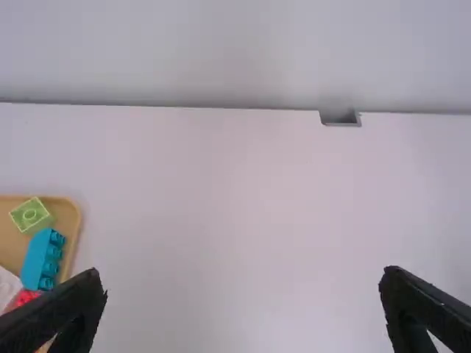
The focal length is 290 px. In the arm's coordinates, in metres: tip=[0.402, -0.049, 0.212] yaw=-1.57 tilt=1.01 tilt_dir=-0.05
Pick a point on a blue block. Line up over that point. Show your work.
Blue block: at (40, 270)
Going straight down, the gripper lands at: (226, 333)
Gap right in the image ≈ -0.188 m
Gap up in the image ≈ 0.053 m
Image right, in the arm's axes = (cos(yaw), sin(yaw)) = (cos(-1.57), sin(-1.57)) = (0.001, -1.000)
Image up, in the arm's axes = (-sin(yaw), cos(yaw)) = (1.000, 0.001)
Move = gap right × image right + gap up × image up = -0.188 × (0.001, -1.000) + 0.053 × (1.000, 0.001) = (0.053, 0.188) m
New position = tip + move = (0.402, -0.049) + (0.053, 0.188) = (0.455, 0.139) m
Distance to move = √(0.053² + 0.188²) = 0.195 m
Lined up already (within 0.02 m)? 0.195 ≥ 0.02, so no
